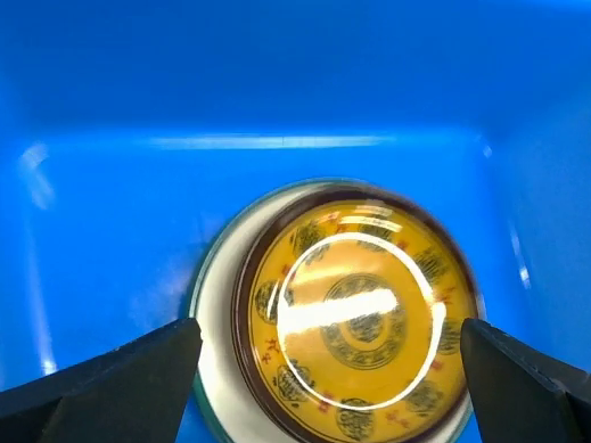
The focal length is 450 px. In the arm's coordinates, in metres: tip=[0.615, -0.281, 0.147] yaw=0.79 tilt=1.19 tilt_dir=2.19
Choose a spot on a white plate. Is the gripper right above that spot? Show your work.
White plate: at (220, 369)
Going straight down, the gripper lands at: (274, 353)
Error right in the picture ≈ -0.026 m
Error up in the picture ≈ -0.009 m
Picture right, in the arm's axes = (cos(yaw), sin(yaw)) = (cos(0.79), sin(0.79)) = (0.704, 0.710)
Picture up, in the arm's axes = (-sin(yaw), cos(yaw)) = (-0.710, 0.704)
Move = error right * picture right + error up * picture up = -0.026 * (0.704, 0.710) + (-0.009) * (-0.710, 0.704) = (-0.012, -0.025) m
Goal = tip + move = (0.615, -0.281) + (-0.012, -0.025) = (0.603, -0.306) m
Length of the move = sqrt((-0.012)^2 + (-0.025)^2) = 0.028 m
Lined up (within 0.02 m)? 0.028 >= 0.02, so no
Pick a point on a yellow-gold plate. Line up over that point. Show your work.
Yellow-gold plate: at (356, 330)
Going straight down, the gripper lands at: (274, 353)
Error right in the picture ≈ 0.047 m
Error up in the picture ≈ 0.015 m
Picture right, in the arm's axes = (cos(yaw), sin(yaw)) = (cos(0.79), sin(0.79)) = (0.704, 0.710)
Picture up, in the arm's axes = (-sin(yaw), cos(yaw)) = (-0.710, 0.704)
Move = error right * picture right + error up * picture up = 0.047 * (0.704, 0.710) + 0.015 * (-0.710, 0.704) = (0.022, 0.044) m
Goal = tip + move = (0.615, -0.281) + (0.022, 0.044) = (0.637, -0.237) m
Length of the move = sqrt(0.022^2 + 0.044^2) = 0.049 m
Already lined up (within 0.02 m)? 0.049 >= 0.02, so no
